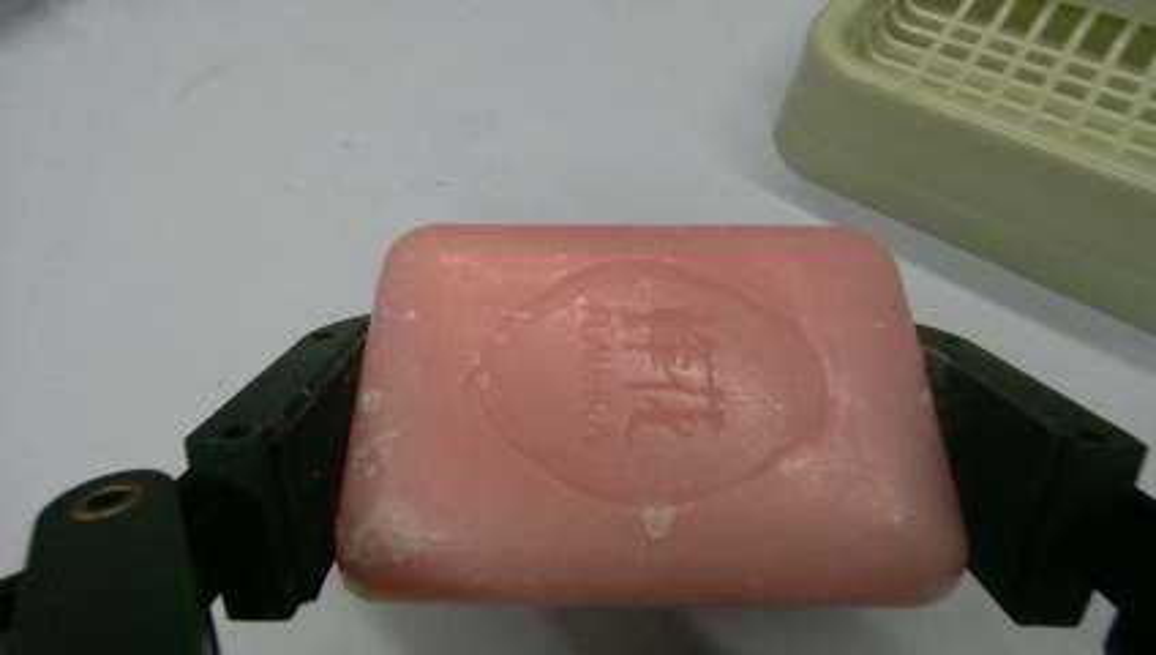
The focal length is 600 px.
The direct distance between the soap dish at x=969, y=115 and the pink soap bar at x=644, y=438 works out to 11 cm.
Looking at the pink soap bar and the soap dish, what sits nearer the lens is the pink soap bar.
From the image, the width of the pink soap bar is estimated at 5 cm.
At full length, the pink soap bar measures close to 7 cm.
